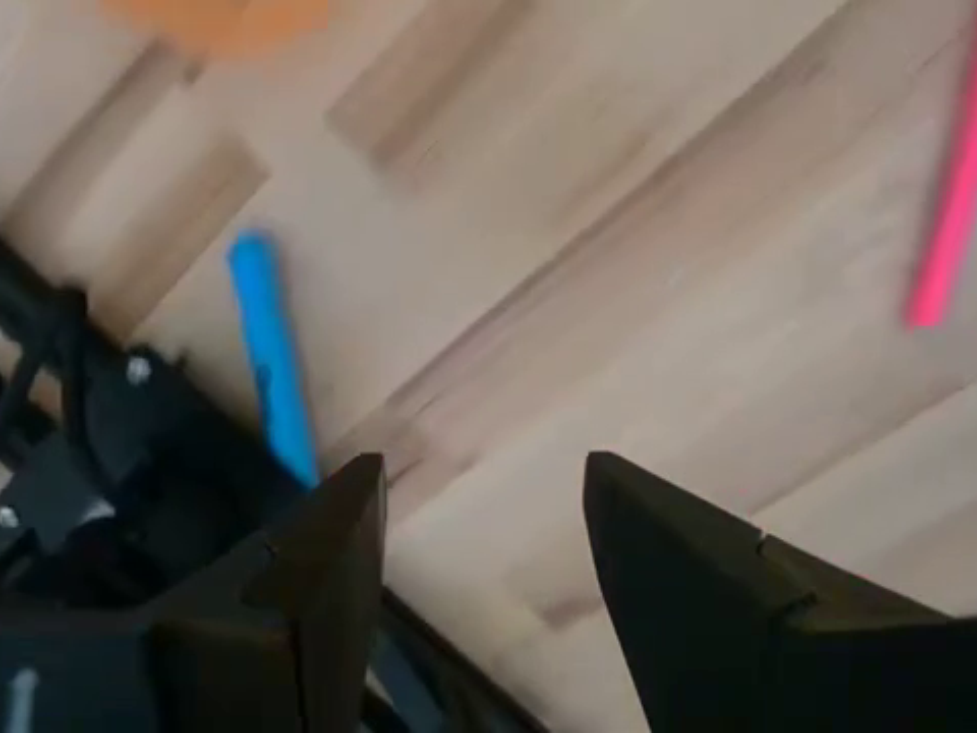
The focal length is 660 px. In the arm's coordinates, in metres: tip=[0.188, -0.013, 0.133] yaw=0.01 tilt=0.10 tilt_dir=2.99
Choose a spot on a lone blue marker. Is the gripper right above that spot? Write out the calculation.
Lone blue marker: pixel (271, 383)
Going straight down, the gripper lands at: (499, 294)
Offset right in the picture ~ -0.088 m
Offset up in the picture ~ -0.033 m
Picture right, in the arm's axes = (cos(yaw), sin(yaw)) = (cos(0.01), sin(0.01)) = (1.000, 0.010)
Picture up, in the arm's axes = (-sin(yaw), cos(yaw)) = (-0.010, 1.000)
Move = offset right * picture right + offset up * picture up = -0.088 * (1.000, 0.010) + (-0.033) * (-0.010, 1.000) = (-0.088, -0.034) m
Goal = tip + move = (0.188, -0.013) + (-0.088, -0.034) = (0.100, -0.047) m
Length of the move = sqrt((-0.088)**2 + (-0.034)**2) = 0.094 m
Lined up (within 0.02 m)? 0.094 >= 0.02, so no
